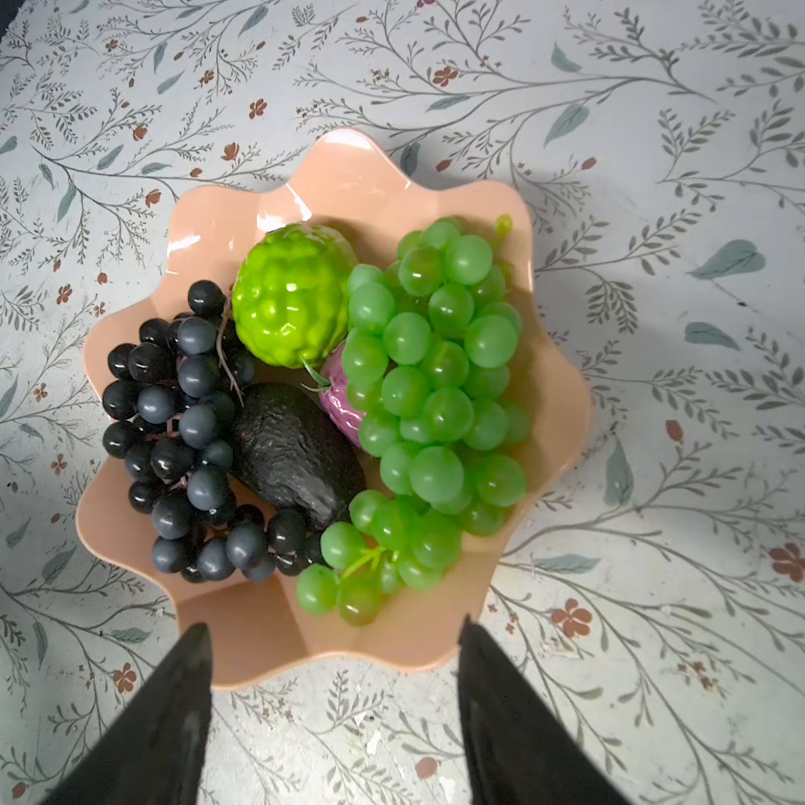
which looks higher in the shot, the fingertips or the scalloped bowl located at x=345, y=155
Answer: In the shot, the scalloped bowl located at x=345, y=155 appears higher than the fingertips.
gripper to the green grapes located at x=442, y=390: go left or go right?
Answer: Right, I think.
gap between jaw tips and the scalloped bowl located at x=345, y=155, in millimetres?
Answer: The gap is 224 mm.
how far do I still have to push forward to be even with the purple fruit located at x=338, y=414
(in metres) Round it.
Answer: 0.13 m in the pointing direction.
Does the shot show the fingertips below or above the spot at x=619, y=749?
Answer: In the shot, the fingertips are above the spot at x=619, y=749.
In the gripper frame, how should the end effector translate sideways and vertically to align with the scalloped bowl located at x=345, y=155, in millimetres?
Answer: Shift 7 mm right and 84 mm up.
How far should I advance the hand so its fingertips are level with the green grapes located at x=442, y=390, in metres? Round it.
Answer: 0.09 m.
